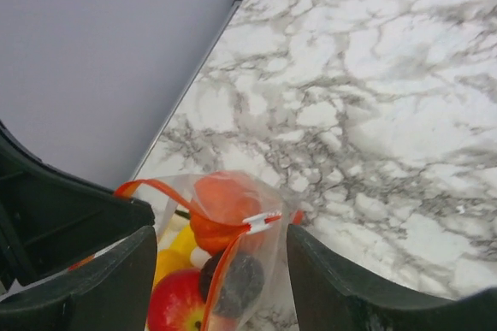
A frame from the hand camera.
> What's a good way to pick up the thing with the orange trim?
Grip the trim and lift gently
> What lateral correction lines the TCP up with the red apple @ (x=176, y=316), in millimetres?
Left: 39 millimetres.
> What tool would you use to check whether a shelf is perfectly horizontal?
A spirit level
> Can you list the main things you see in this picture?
Clear bag, red and yellow produce-like items, patterned countertop, black gripper
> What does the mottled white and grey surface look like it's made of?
Marble, or something marble-patterned
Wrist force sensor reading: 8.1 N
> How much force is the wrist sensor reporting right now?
8.1 N
